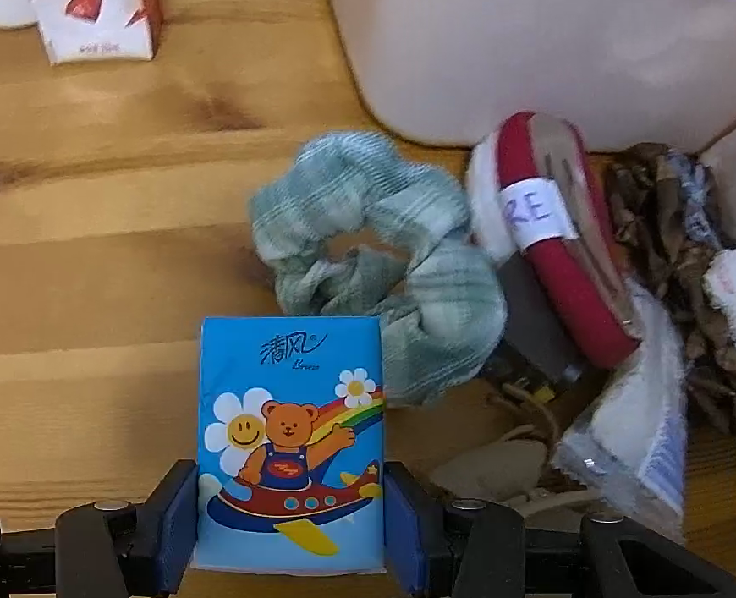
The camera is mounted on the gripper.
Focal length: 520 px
What's the distance to the wooden table at (82,246) from the camera position? Report lengths in centimetres. Tell me briefly. Answer: 17.5 cm from the camera.
Which one is more distant from the lens: the blue tissue pack at (291,432) or the green scrunchie at (378,271)? Tell me briefly. Answer: Probably the green scrunchie.
How far into the scene is the red hair clip at (556,246), counting from the camera? Report lengths in centimetres. Tell me briefly. Answer: I'd estimate 16.1 cm.
whether the spot at pixel (228,499) is farther from the viewer than the spot at pixel (104,328)
(Y/N) Answer: N
Please estimate how far the red hair clip at (556,246) lies from the wooden table at (82,246). Report lengths in centimetres. Tell me briefly. Answer: Close to 16.7 cm.
depth of the spot at pixel (188,519)
Report lengths in centimetres. Tell me briefly. Answer: Around 10.2 cm.
